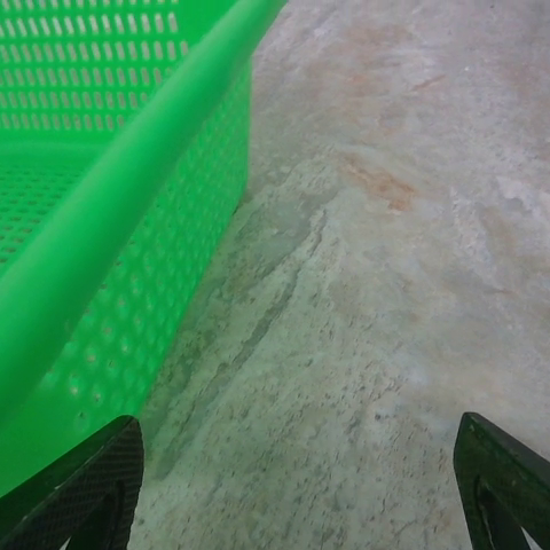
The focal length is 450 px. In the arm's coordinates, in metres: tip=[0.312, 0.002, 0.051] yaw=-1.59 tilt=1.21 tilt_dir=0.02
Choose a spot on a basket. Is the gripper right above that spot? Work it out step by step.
Basket: pixel (73, 214)
Going straight down, the gripper lands at: (314, 502)
Gap right in the picture ≈ -0.030 m
Gap up in the picture ≈ 0.015 m
Picture right, in the arm's axes = (cos(yaw), sin(yaw)) = (cos(-1.59), sin(-1.59)) = (-0.019, -1.000)
Picture up, in the arm's axes = (-sin(yaw), cos(yaw)) = (1.000, -0.019)
Move = gap right × picture right + gap up × picture up = -0.030 × (-0.019, -1.000) + 0.015 × (1.000, -0.019) = (0.016, 0.030) m
Target = tip + move = (0.312, 0.002) + (0.016, 0.030) = (0.328, 0.032) m
Length of the move = √(0.016² + 0.030²) = 0.034 m
Lined up (within 0.02 m)? 0.034 ≥ 0.02, so no
